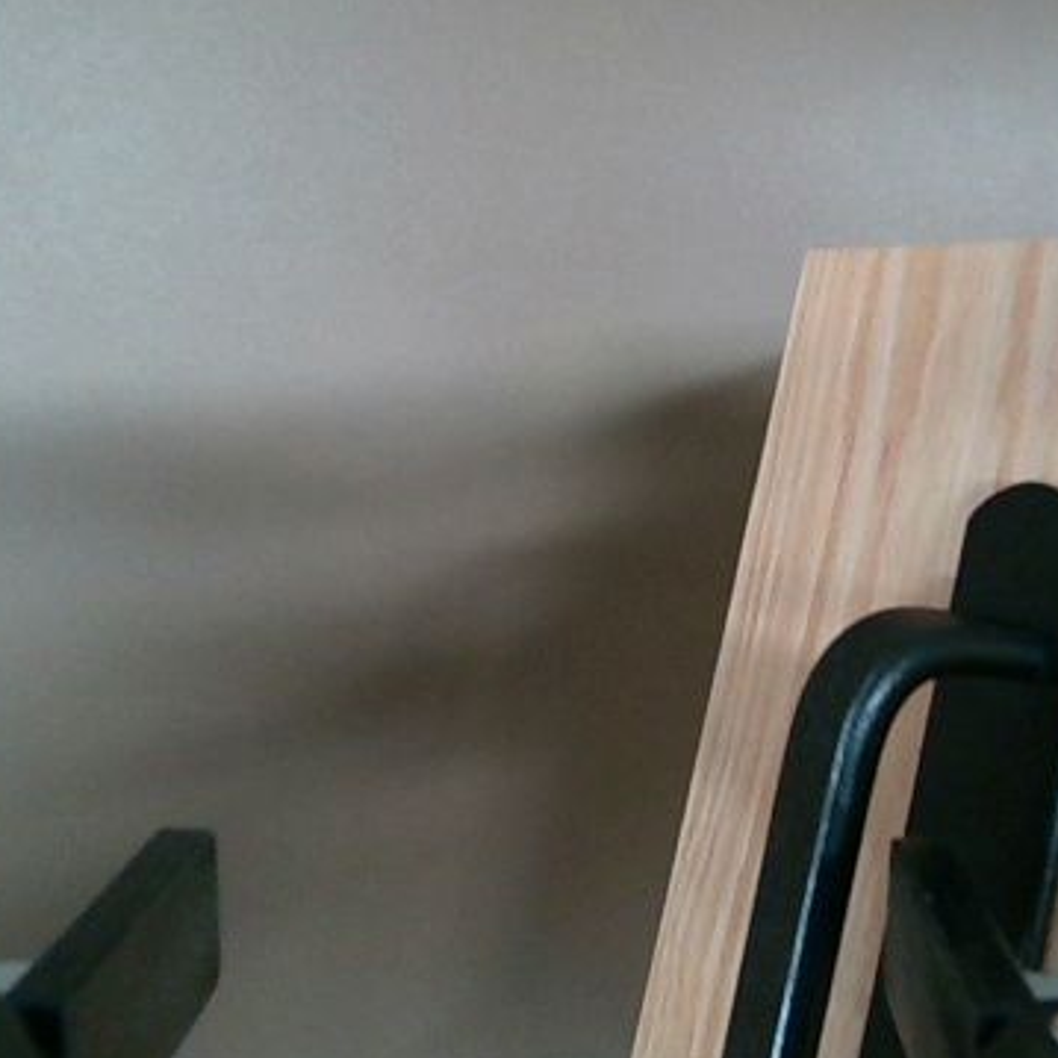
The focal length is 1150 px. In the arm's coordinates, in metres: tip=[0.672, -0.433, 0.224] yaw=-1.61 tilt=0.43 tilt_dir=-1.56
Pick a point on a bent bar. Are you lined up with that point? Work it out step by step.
Bent bar: at (844, 856)
Going straight down, the gripper lands at: (289, 498)
Offset right in the image ≈ 0.034 m
Offset up in the image ≈ -0.006 m
Image right, in the arm's axes = (cos(yaw), sin(yaw)) = (cos(-1.61), sin(-1.61)) = (-0.039, -0.999)
Image up, in the arm's axes = (-sin(yaw), cos(yaw)) = (0.999, -0.039)
Move = offset right × image right + offset up × image up = 0.034 × (-0.039, -0.999) + (-0.006) × (0.999, -0.039) = (-0.007, -0.034) m
Target = tip + move = (0.672, -0.433) + (-0.007, -0.034) = (0.665, -0.467) m
Distance to move = √((-0.007)² + (-0.034)²) = 0.035 m
Lined up (within 0.02 m)? 0.035 ≥ 0.02, so no
